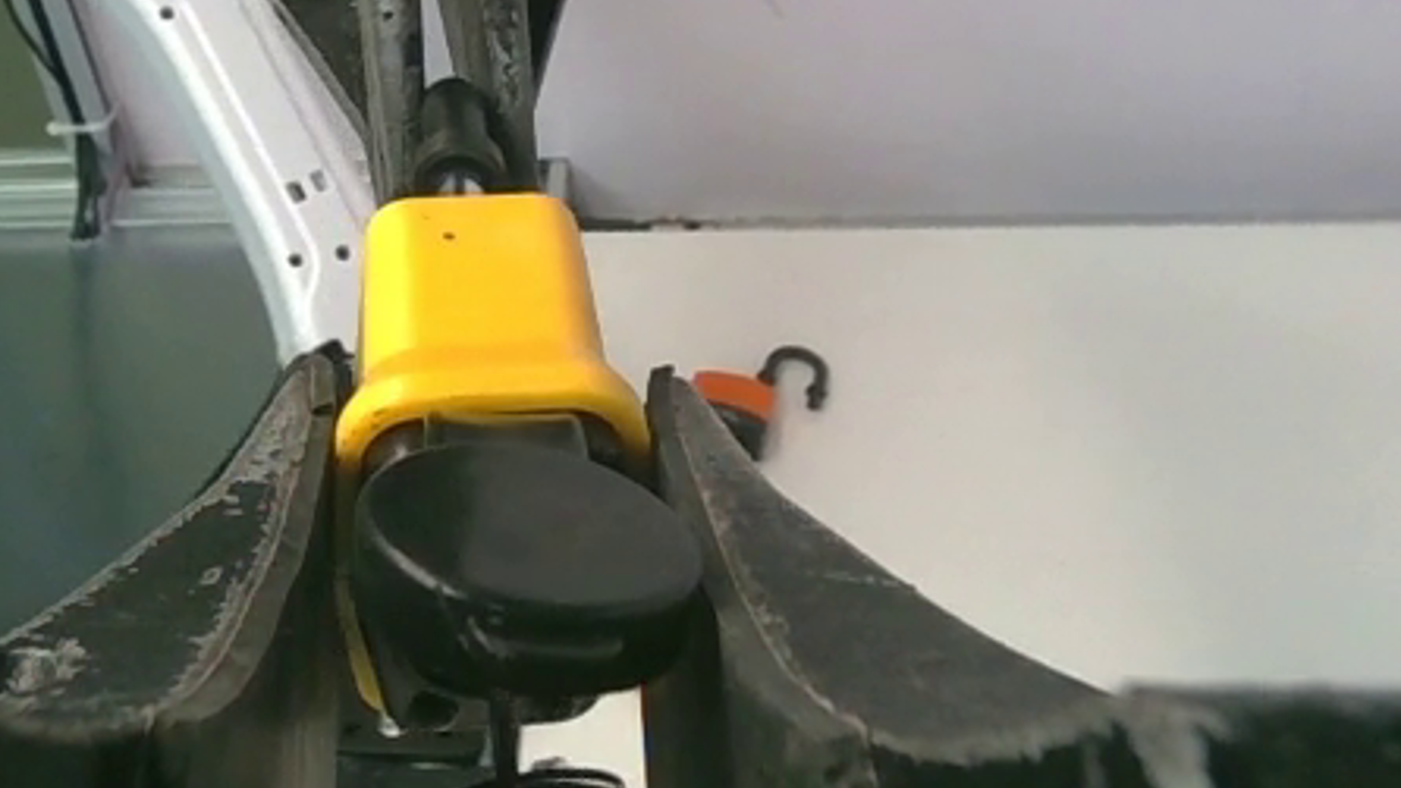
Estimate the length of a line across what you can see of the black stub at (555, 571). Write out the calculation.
True span ≈ 2.4 cm
Edge pixels: (353, 571), (698, 571)
Span in pixels = 698 − 353 = 345 px
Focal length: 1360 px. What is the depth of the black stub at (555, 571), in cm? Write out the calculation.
Depth = focal length × true span / span in pixels = 1360 × 2.4 / 345 = 9.5 cm
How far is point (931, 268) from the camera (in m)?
0.754
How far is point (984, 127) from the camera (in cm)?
81.1
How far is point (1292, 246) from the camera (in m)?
0.743
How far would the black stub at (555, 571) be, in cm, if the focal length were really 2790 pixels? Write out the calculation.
Depth = focal length × true span / span in pixels = 2790 × 2.4 / 345 = 19.4 cm
